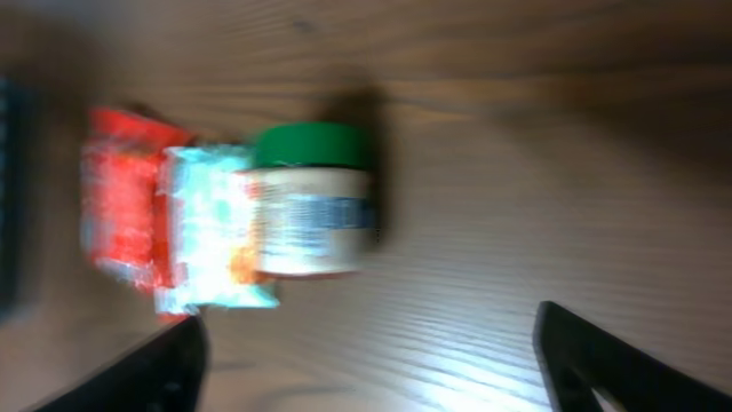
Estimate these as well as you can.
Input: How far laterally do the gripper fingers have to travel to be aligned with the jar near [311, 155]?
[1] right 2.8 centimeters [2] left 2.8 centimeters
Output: [2]
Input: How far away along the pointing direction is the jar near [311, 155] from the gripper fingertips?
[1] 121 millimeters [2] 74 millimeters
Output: [1]
